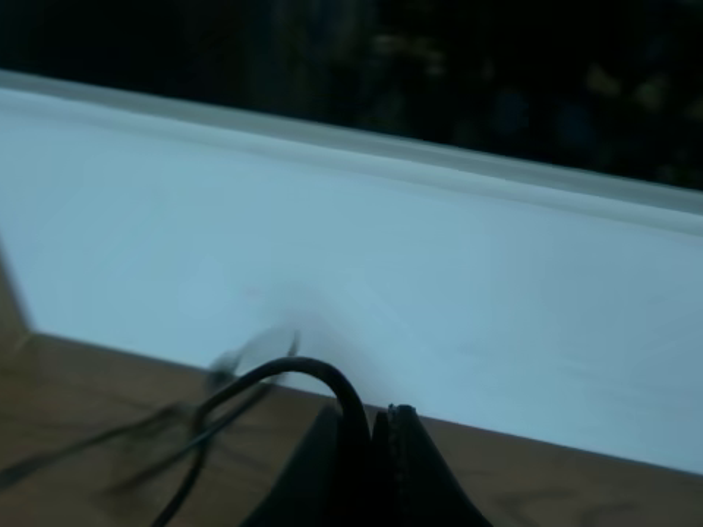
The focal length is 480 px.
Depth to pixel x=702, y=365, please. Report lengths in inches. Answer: Pixel x=702, y=365 sits about 20.8 inches away.
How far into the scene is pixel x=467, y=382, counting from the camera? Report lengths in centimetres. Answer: Estimated at 61.7 centimetres.
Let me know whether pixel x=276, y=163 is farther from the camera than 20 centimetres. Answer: yes
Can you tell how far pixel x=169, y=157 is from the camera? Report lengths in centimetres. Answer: It's about 51.8 centimetres away.
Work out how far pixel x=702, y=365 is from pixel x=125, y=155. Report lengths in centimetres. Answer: Approximately 69.3 centimetres.
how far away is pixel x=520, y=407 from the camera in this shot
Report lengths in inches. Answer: Close to 24.5 inches.
